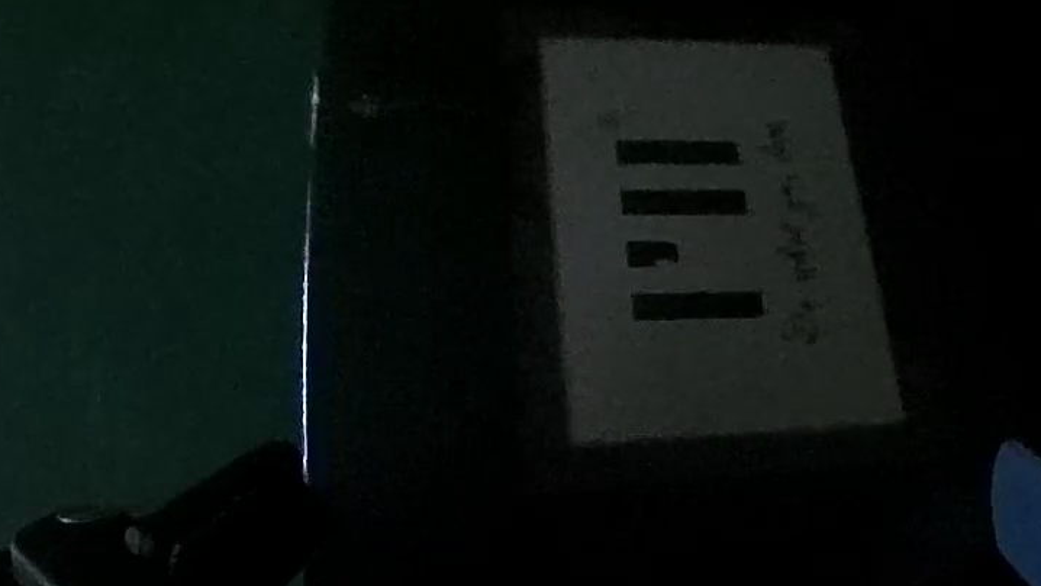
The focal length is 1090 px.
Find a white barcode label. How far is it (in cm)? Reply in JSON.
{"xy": [719, 303], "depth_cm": 14.6}
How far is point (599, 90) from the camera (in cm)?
15.7
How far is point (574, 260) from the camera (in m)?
0.145
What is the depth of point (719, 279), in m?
0.148
